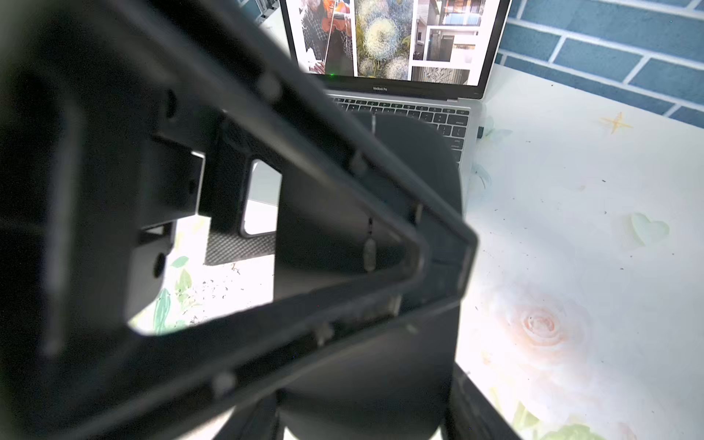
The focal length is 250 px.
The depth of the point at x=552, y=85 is 35.5 cm.
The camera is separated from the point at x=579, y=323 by 24.7 cm.
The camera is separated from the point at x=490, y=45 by 31.3 cm.
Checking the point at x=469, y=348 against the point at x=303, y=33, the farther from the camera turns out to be the point at x=303, y=33.
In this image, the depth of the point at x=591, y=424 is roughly 21.9 cm.
